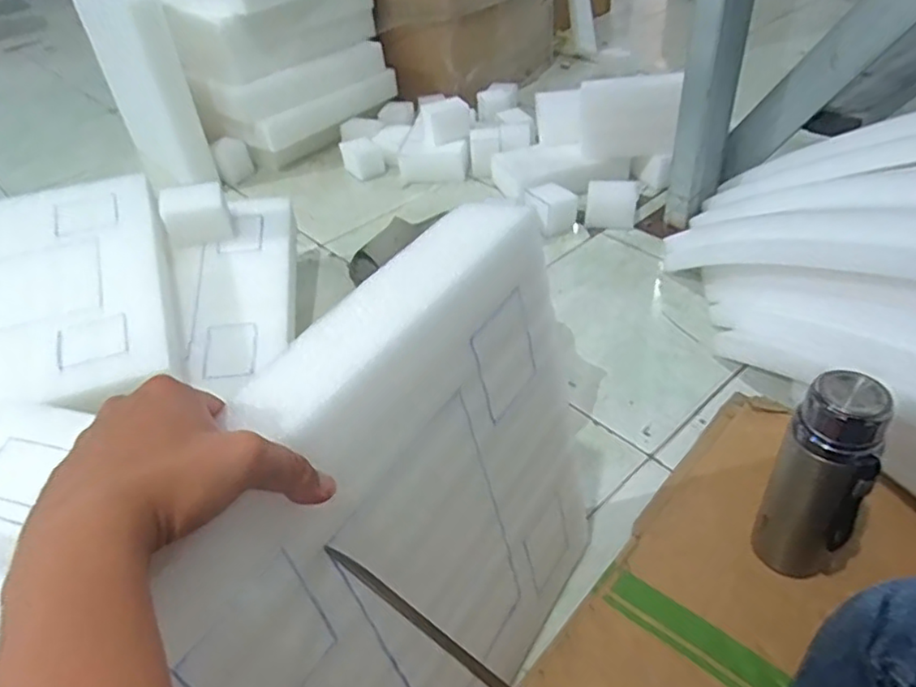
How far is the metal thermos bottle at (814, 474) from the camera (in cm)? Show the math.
Opposite edges: (860, 372), (786, 576)
True size: about 21.6 cm
Size in the image = sqrt((860 - 786)^2 + (576 - 372)^2) = 217 px
Focal length: about 630 px
Distance from the camera = focal length * true size / size in the image = 630 * 21.6 / 217 = 62.7 cm
